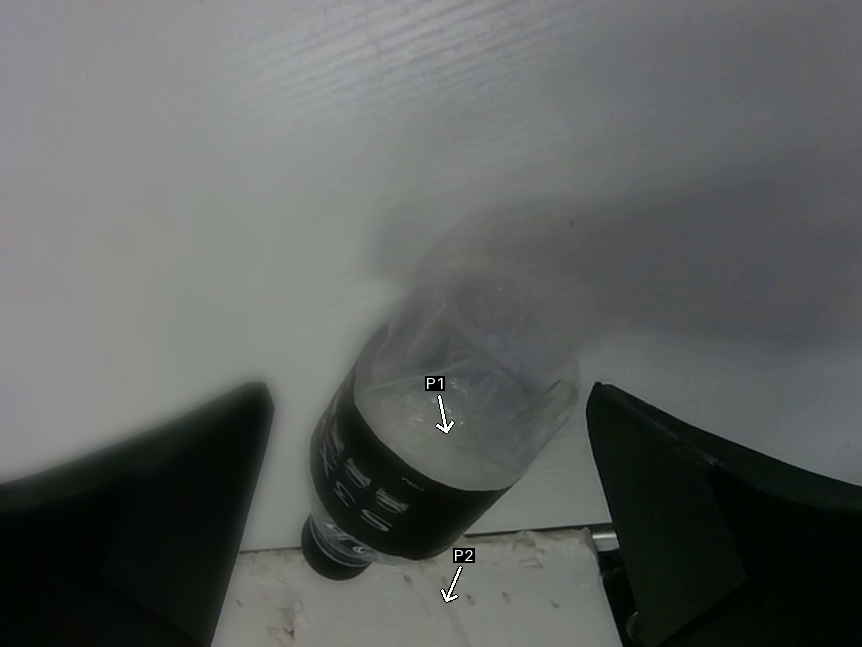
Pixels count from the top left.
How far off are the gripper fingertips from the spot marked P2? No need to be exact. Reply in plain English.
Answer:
6 inches in a straight line.
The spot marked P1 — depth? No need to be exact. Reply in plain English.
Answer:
Around 6 inches.
